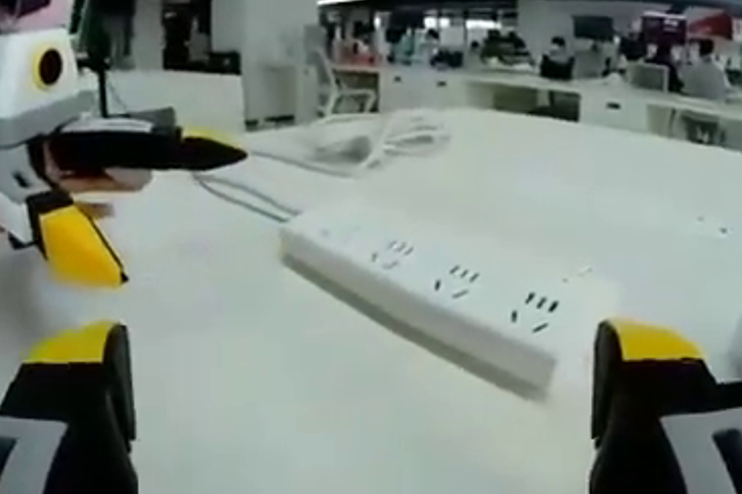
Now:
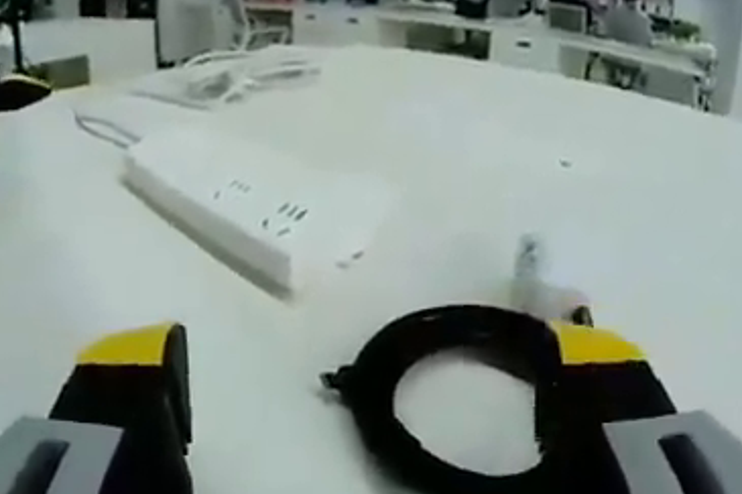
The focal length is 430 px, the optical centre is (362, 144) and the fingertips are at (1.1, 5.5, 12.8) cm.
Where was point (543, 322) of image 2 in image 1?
out of view
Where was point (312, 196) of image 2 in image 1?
[551, 284]
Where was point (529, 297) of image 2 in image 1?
out of view
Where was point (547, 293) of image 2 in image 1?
out of view
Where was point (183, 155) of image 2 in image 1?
[358, 231]
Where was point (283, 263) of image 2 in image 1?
[543, 363]
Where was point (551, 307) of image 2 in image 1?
out of view
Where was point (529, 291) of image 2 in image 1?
out of view
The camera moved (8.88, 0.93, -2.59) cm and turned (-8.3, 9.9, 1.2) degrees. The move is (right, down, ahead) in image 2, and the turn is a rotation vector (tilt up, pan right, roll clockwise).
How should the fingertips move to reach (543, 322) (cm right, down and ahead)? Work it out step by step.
Match in image 1: out of view, so can't triangulate
Depth by eye ~ 16.4 cm
Right of the camera ~ 7.9 cm
Down from the camera ~ 7.8 cm
Offset = (right, down, depth) - fingertips = (7.9, 7.8, 16.4) - (1.1, 5.5, 12.8) = (6.8, 2.3, 3.6) cm
Between the fingers? no
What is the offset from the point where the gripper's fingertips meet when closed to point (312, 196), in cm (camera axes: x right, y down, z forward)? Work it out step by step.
Match in image 1: (551, 284)
Lens distortion: too large to triangulate
Depth by eye ~ 23.8 cm
Right of the camera = (x - centre x) * depth / focal length = (312 - 362) * 23.8 / 430 = -2.8 cm
Down from the camera = (y - centre y) * depth / focal length = (196 - 144) * 23.8 / 430 = 2.9 cm
Offset = (right, down, depth) - fingertips = (-2.8, 2.9, 23.8) - (1.1, 5.5, 12.8) = (-3.9, -2.6, 11.0) cm
Between the fingers? no
